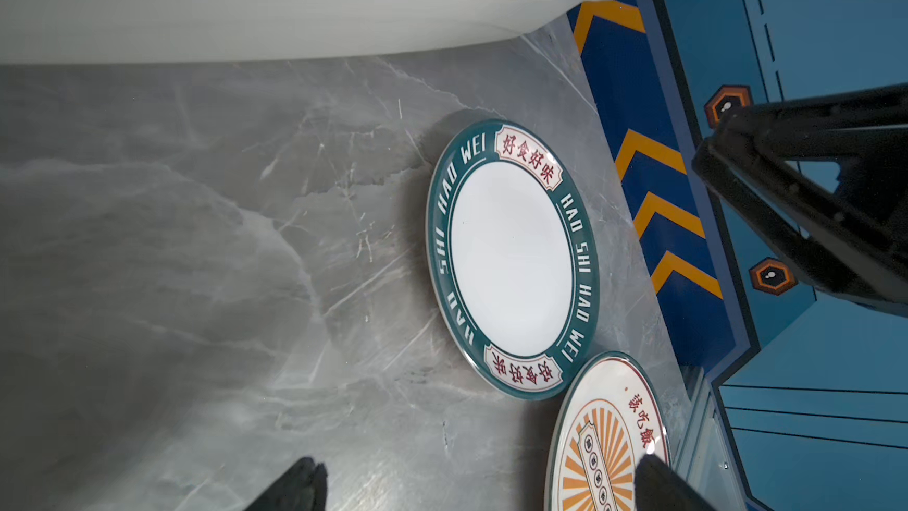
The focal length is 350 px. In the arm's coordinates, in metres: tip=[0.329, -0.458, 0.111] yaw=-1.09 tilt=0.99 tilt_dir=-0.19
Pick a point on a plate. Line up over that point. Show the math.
Plate: pixel (510, 246)
Where the gripper would land: (337, 437)
Error right in the picture ≈ 0.115 m
Error up in the picture ≈ 0.109 m
Picture right, in the arm's axes = (cos(yaw), sin(yaw)) = (cos(-1.09), sin(-1.09)) = (0.462, -0.887)
Picture up, in the arm's axes = (-sin(yaw), cos(yaw)) = (0.887, 0.462)
Move = error right × picture right + error up × picture up = 0.115 × (0.462, -0.887) + 0.109 × (0.887, 0.462) = (0.150, -0.052) m
New position = tip + move = (0.329, -0.458) + (0.150, -0.052) = (0.479, -0.510) m
Length of the move = √(0.150² + (-0.052)²) = 0.159 m
Lined up before moving (within 0.02 m)? 0.159 ≥ 0.02, so no
